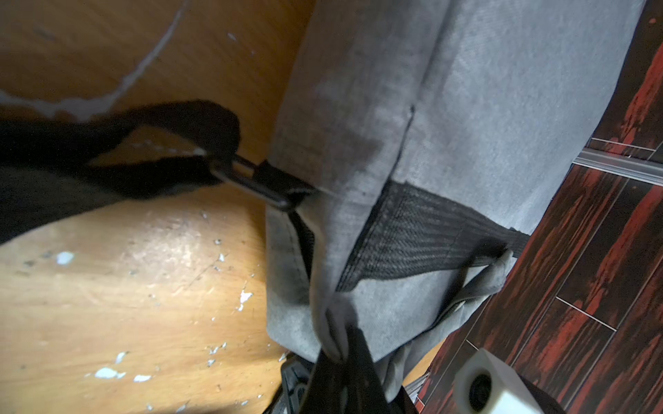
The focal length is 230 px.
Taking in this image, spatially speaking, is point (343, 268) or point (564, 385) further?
point (564, 385)

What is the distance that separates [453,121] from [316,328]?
0.081m

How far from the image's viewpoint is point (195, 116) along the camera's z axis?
0.260ft

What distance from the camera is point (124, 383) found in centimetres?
10.5

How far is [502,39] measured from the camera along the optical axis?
75 millimetres

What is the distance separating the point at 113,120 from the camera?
0.068 meters

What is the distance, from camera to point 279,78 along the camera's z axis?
0.307 ft

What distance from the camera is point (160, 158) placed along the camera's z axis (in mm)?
78

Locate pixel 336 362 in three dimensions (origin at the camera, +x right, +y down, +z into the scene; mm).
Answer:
(1, 47, 75)

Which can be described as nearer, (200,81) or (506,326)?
(200,81)

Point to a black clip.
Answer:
(257, 186)

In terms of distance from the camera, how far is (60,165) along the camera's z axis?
0.063m

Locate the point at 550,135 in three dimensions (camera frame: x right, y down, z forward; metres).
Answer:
(0.140, -0.043, 0.149)

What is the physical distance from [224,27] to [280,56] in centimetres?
2.1

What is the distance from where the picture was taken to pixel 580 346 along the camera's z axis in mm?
534

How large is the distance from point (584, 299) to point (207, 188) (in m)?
0.827

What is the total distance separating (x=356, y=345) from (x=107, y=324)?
0.318 ft

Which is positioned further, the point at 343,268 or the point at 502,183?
the point at 502,183
